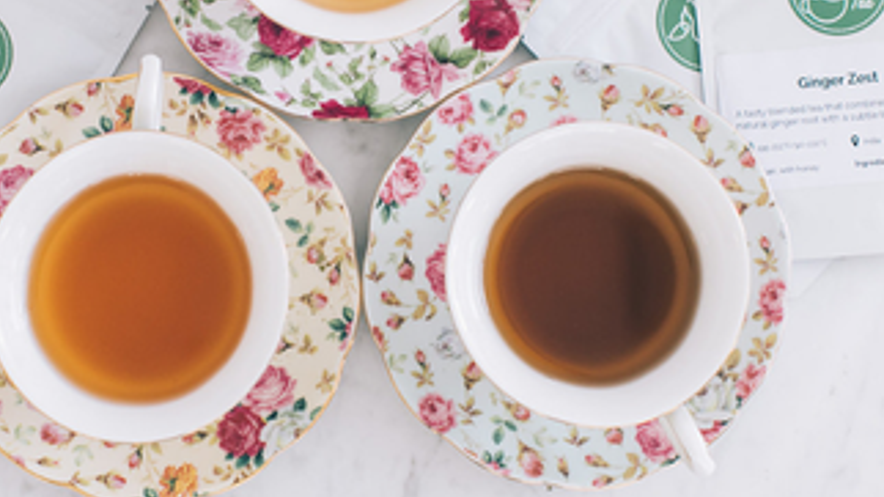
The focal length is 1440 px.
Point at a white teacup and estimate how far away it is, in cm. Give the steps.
Location: (61, 193)
Edges: (102, 437), (160, 61)
Size in the image = √((160 − 102)² + (437 − 61)²) = 380 px
Actual size ≈ 11.7 cm
Depth = focal length × actual size ÷ size in the image = 1440 × 11.7 ÷ 380 = 44.3 cm
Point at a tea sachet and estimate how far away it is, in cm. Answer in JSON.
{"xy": [844, 34], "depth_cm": 51.1}
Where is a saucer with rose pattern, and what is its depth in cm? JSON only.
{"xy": [286, 366], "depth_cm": 48.3}
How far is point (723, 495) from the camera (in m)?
0.516
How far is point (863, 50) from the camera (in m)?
0.511
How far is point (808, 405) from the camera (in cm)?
51.9
